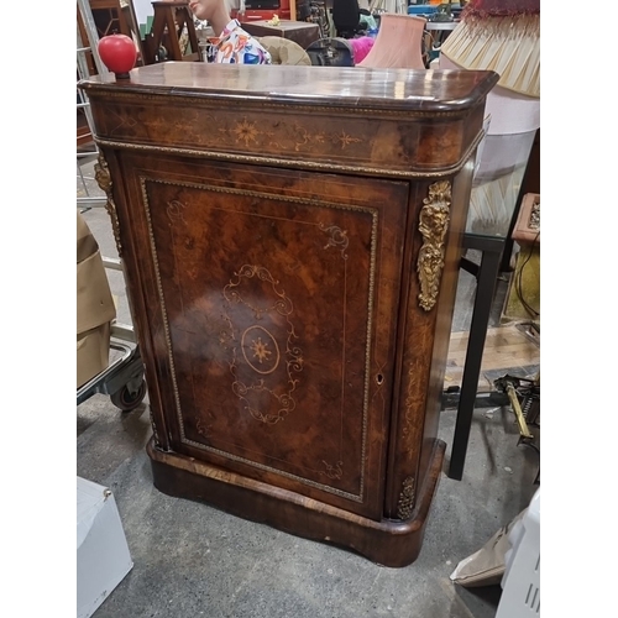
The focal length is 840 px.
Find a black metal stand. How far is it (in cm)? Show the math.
Pixel: (475, 340)
Edge pixels: (455, 478), (490, 239)
Size in pixels = √((490 − 455)² + (478 − 239)²) = 242 px
True size ≈ 61.6 cm
Distance from the camera = focal length × true size / size in pixels = 840 × 61.6 / 242 = 213.8 cm
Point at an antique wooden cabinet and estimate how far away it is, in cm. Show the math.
Pixel: (293, 284)
Edge pixels: (263, 69), (330, 540)
Size in pixels = √((330 − 263)² + (540 − 69)²) = 476 px
True size ≈ 103.2 cm
Distance from the camera = focal length × true size / size in pixels = 840 × 103.2 / 476 = 182.1 cm
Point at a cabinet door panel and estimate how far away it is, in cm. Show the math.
Pixel: (273, 318)
Edge pixels: (224, 165), (335, 503)
Size in pixels = √((335 − 224)² + (503 − 165)²) = 356 px
True size ≈ 79.4 cm
Distance from the camera = focal length × true size / size in pixels = 840 × 79.4 / 356 = 187.3 cm
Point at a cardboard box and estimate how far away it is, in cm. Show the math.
Pixel: (92, 307)
Edge pixels: (78, 210), (93, 377)
Size in pixels = √((93 − 78)² + (377 − 210)²) = 168 px
True size ≈ 45.2 cm
Distance from the camera = focal length × true size / size in pixels = 840 × 45.2 / 168 = 226.0 cm
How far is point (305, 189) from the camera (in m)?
1.669
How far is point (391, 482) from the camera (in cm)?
196.0
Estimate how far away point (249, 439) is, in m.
2.097
